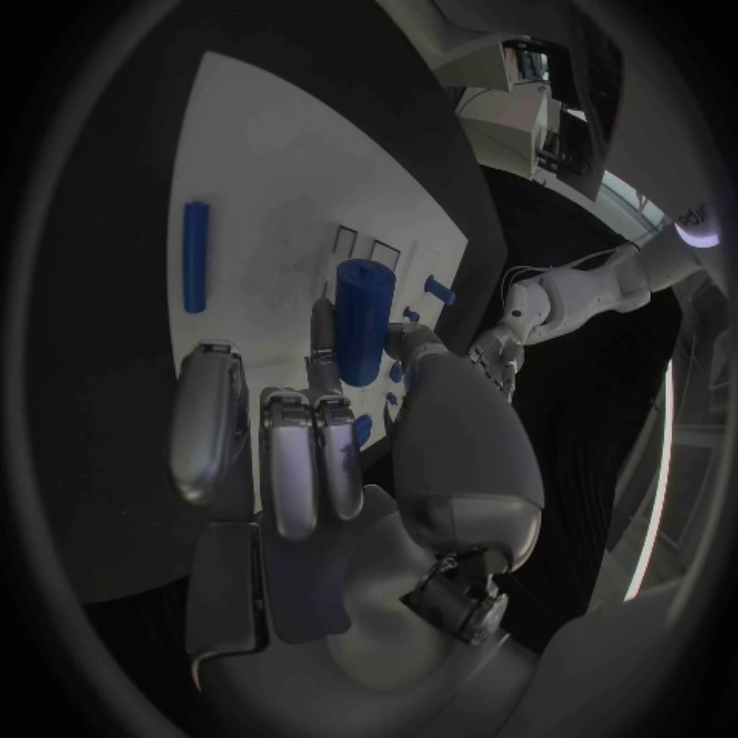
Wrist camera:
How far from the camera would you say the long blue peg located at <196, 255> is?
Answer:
About 3.3in.
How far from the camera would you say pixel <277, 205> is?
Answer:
About 4.5in.
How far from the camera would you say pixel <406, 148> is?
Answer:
About 6.0in.
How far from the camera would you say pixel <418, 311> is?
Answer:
About 11.5in.
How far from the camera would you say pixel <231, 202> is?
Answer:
About 3.7in.
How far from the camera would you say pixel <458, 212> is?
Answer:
About 10.2in.
